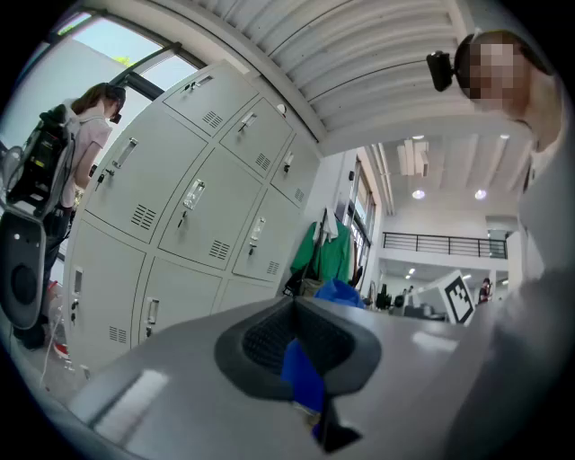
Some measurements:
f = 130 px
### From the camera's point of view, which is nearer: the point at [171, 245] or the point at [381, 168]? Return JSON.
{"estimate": "point at [171, 245]"}

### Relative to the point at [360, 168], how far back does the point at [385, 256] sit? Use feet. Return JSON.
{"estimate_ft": 3.7}

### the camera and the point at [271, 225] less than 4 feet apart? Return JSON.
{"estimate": true}

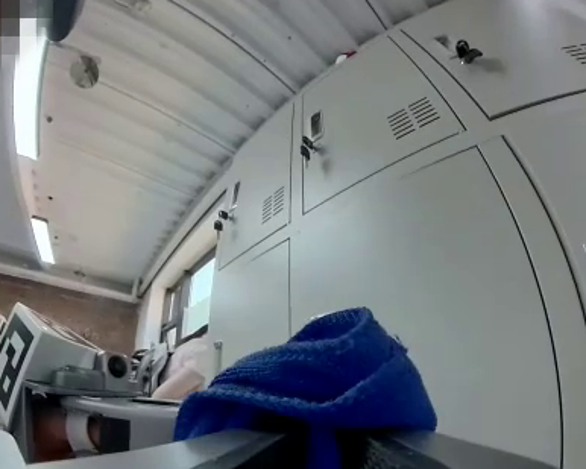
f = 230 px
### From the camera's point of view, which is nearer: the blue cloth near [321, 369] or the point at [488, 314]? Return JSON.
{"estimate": "blue cloth near [321, 369]"}

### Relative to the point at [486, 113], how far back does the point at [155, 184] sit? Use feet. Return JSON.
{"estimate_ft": 6.7}

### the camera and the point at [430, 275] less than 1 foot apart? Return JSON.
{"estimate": true}

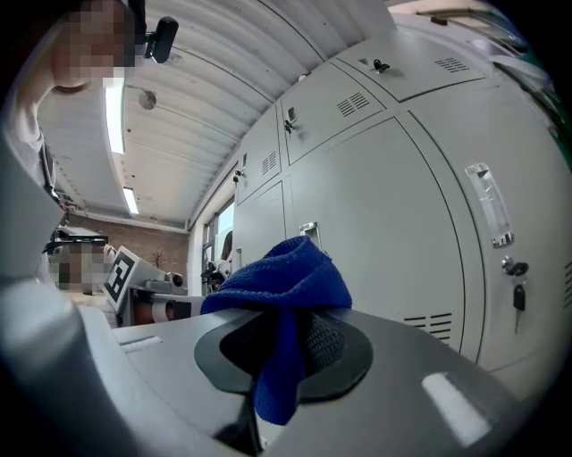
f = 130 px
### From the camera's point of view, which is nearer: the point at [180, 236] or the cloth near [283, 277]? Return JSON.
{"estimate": "cloth near [283, 277]"}

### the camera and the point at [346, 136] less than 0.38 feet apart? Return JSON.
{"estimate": false}

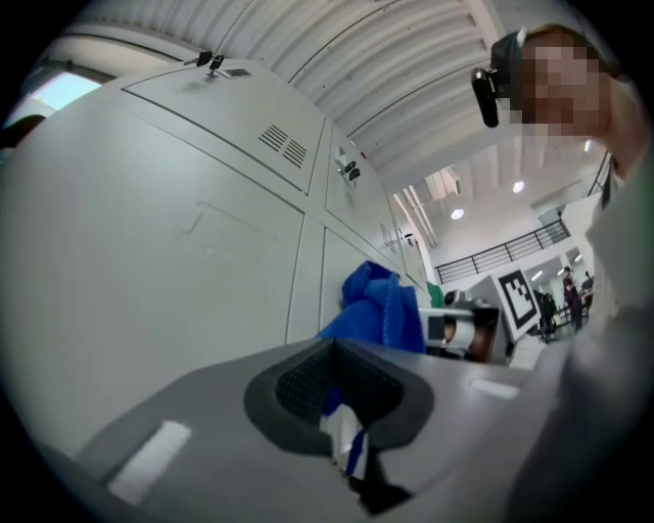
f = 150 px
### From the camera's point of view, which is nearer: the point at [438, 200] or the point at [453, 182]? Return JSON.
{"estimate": "point at [453, 182]"}

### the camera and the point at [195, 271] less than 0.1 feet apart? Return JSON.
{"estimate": false}

